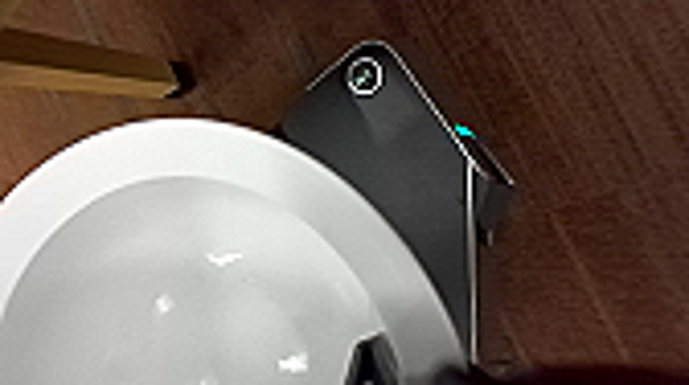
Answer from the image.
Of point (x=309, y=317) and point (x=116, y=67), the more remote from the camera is point (x=116, y=67).
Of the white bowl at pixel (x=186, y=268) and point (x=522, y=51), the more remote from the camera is point (x=522, y=51).
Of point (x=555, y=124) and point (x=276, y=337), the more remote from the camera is point (x=555, y=124).
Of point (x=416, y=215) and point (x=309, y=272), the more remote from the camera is point (x=416, y=215).
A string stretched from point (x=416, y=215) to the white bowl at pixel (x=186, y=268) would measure 39.7 centimeters.
